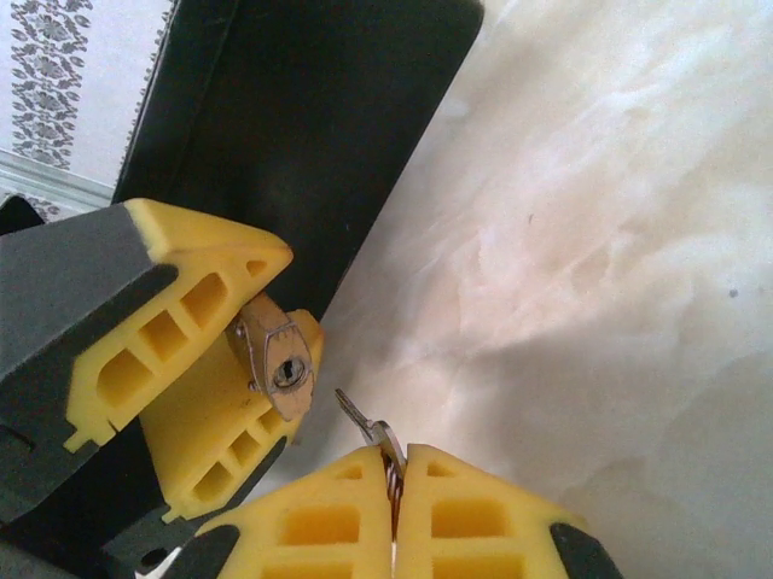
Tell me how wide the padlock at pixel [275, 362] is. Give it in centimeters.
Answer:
About 1.5 centimeters, judging by the image.
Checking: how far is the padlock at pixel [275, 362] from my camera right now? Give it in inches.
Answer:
Maybe 4.5 inches.
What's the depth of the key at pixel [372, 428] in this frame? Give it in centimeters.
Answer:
It's roughly 9.6 centimeters from the lens.
